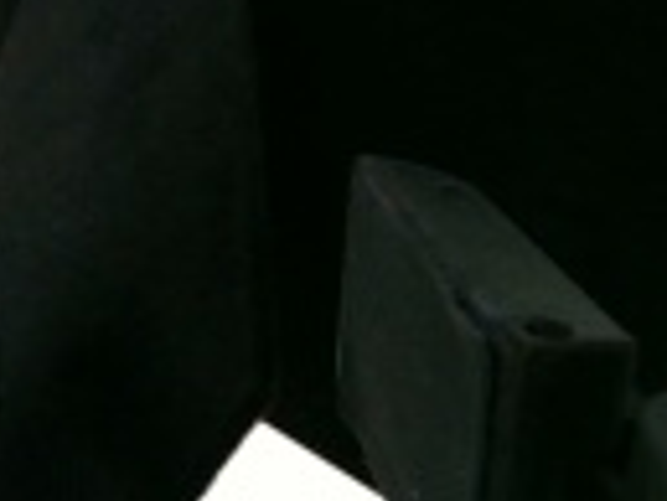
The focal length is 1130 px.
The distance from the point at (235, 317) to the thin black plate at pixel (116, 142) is 2.9 centimeters.
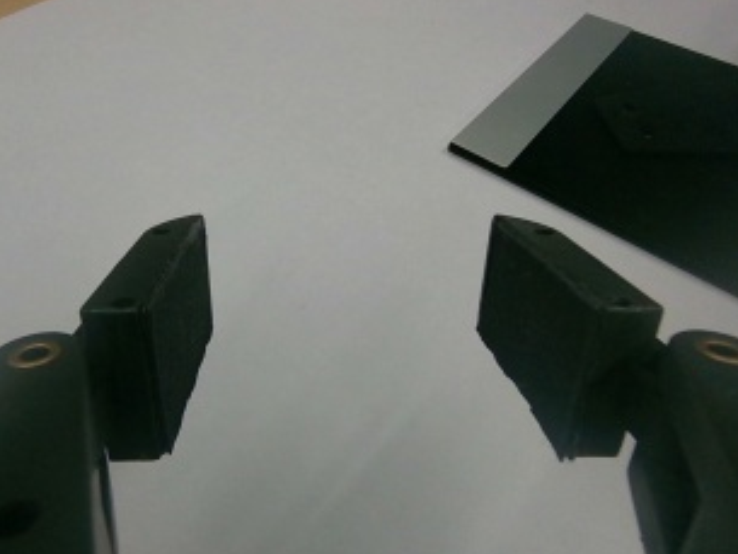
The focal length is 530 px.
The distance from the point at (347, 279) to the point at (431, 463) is 7.4 centimeters.
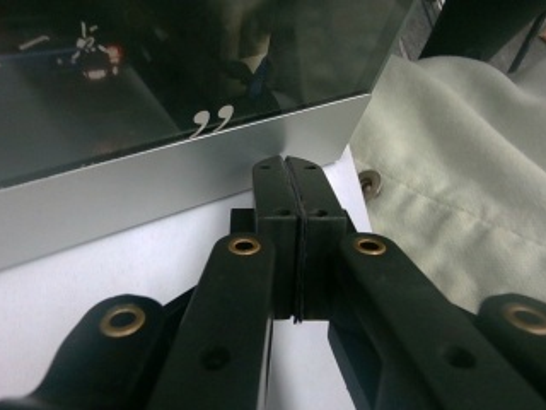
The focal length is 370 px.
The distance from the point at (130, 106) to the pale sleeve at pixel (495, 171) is 15.3 centimeters.
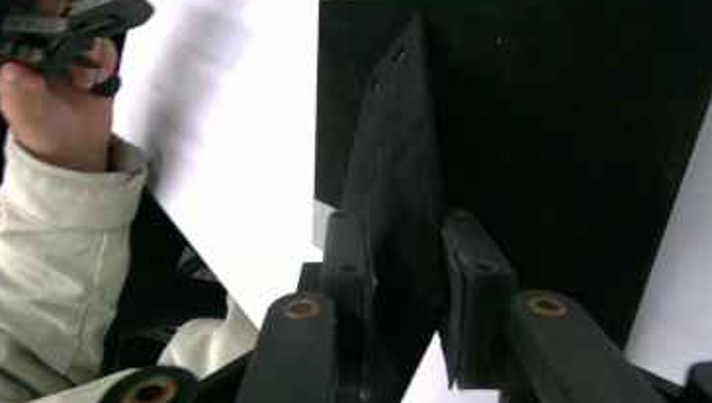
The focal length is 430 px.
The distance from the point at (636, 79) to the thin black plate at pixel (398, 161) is 6.2 centimeters.
